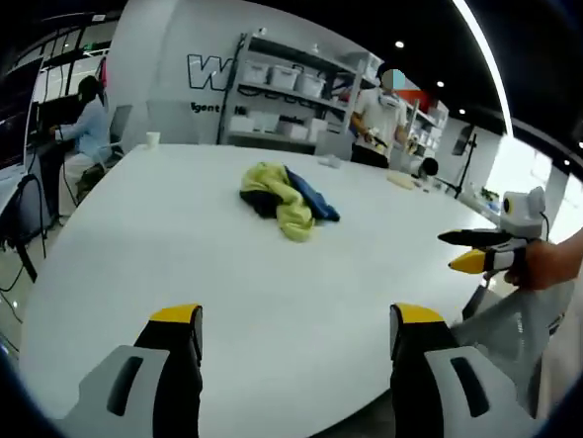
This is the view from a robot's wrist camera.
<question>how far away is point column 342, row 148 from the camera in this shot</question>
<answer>2321 millimeters.</answer>
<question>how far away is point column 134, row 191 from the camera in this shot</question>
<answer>438 millimeters.</answer>
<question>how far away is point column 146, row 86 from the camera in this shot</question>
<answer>1599 millimeters.</answer>
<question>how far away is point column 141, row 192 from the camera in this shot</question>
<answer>445 millimeters.</answer>
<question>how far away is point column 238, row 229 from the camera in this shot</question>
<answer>414 millimeters.</answer>
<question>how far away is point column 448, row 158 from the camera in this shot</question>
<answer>4272 millimeters.</answer>
